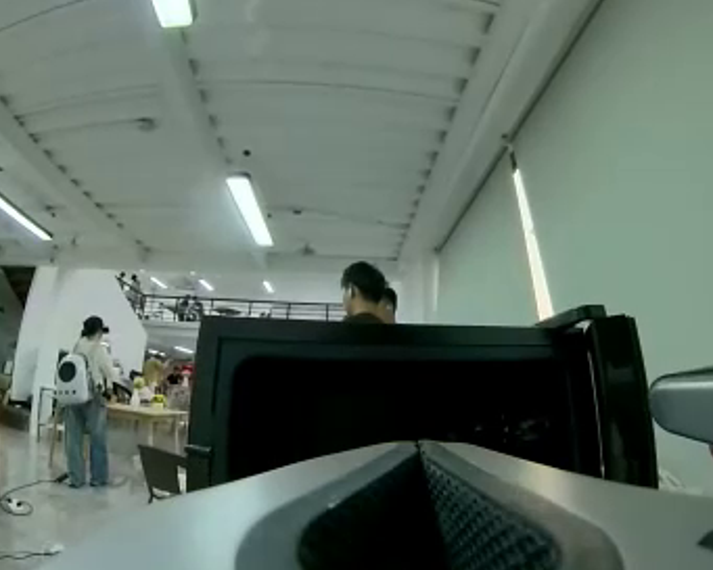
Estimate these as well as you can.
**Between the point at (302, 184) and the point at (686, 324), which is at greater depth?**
The point at (302, 184).

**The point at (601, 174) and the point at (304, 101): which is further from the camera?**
The point at (304, 101).

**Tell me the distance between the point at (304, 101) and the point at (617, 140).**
Roughly 205 cm.

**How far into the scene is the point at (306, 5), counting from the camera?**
Roughly 150 cm.

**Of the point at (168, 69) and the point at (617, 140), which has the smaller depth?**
The point at (617, 140).

